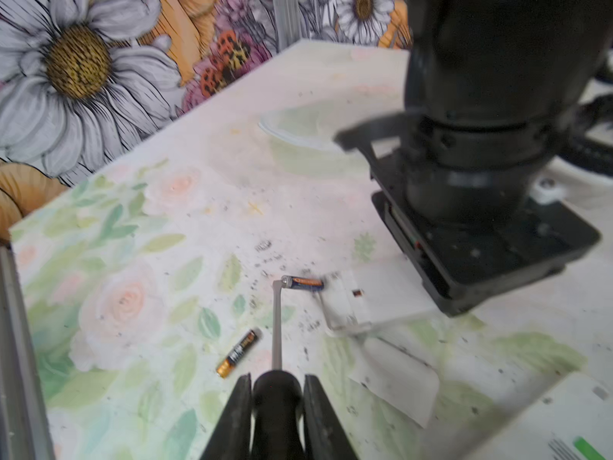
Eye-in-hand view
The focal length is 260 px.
Query: Is point [250, 16] or point [35, 40] the nearer one?
Result: point [35, 40]
Query: Is point [41, 345] or point [325, 144] the nearer one?
Result: point [41, 345]
Query: Is point [500, 275] or point [526, 319] the nearer one?
Result: point [500, 275]
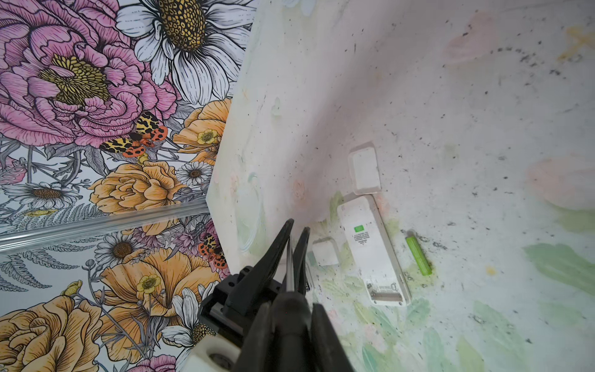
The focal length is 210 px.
Query: Is point [401, 125] or point [364, 353] the nearer one?
Result: point [401, 125]
Query: Is point [229, 226] or point [513, 223] the nearer one?
Result: point [513, 223]
Query: Is point [174, 347] or point [510, 210] the nearer one?
Result: point [510, 210]
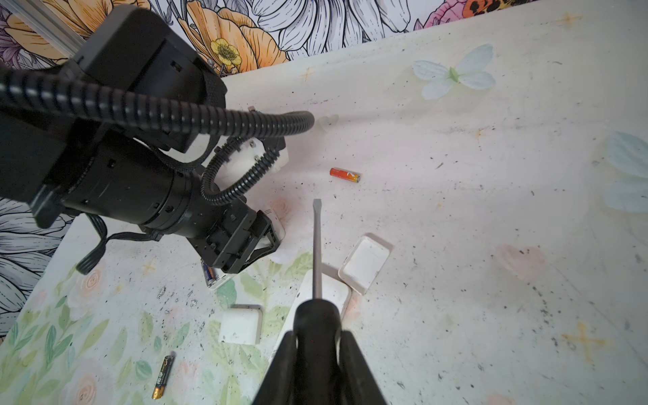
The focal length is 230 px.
Query: Is point [464, 349] or point [62, 294] the nearer one?
Result: point [464, 349]
Query: Is point [408, 343] or point [108, 336] the nearer one?
Result: point [408, 343]
Query: Is point [421, 69] or point [306, 266] the nearer one?
Result: point [306, 266]
